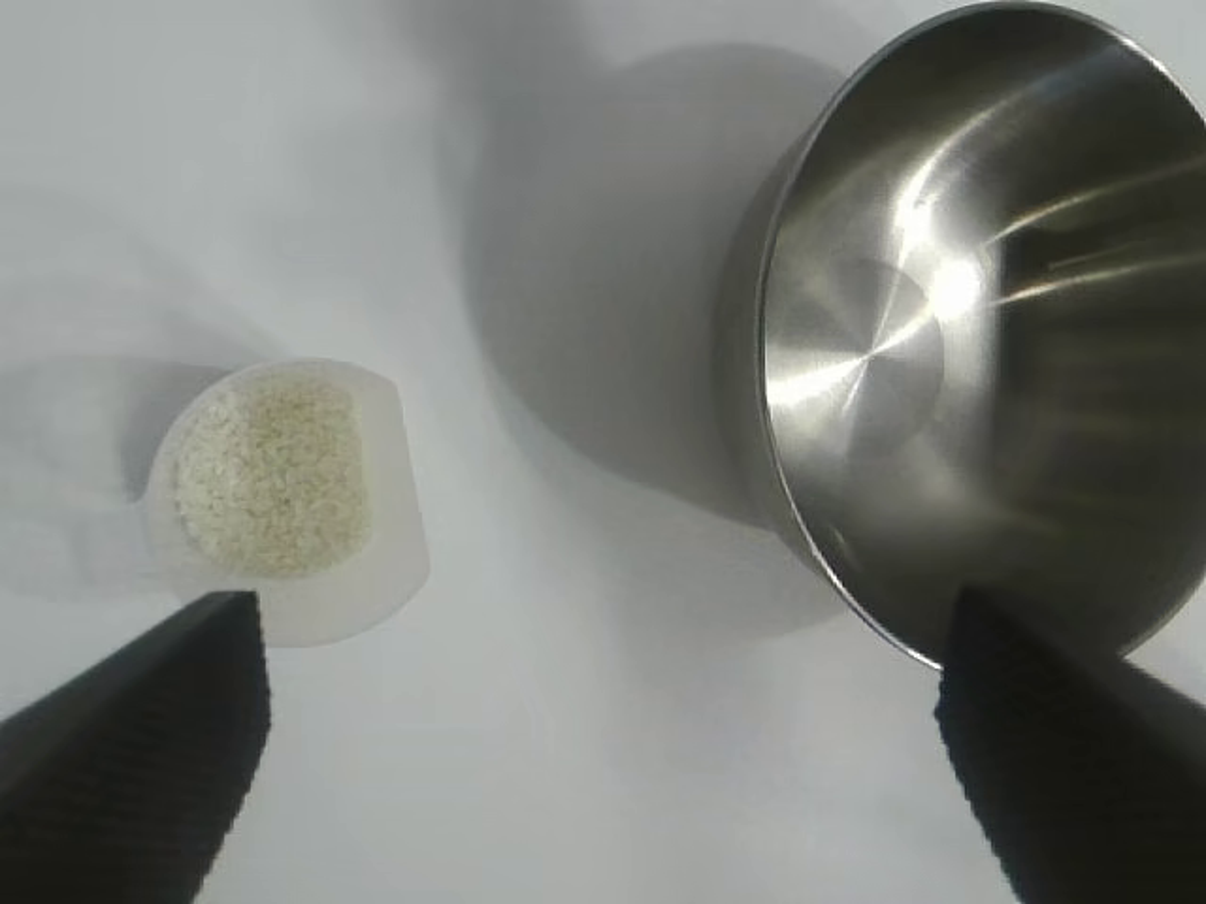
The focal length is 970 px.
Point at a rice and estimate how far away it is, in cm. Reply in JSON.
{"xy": [270, 460], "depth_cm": 29.3}
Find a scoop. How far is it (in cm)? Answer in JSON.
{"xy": [325, 607], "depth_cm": 29.1}
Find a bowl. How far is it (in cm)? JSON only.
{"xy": [961, 328], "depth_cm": 38.0}
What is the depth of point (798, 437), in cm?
36.5
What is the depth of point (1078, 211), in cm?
34.7
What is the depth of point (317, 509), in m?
0.300
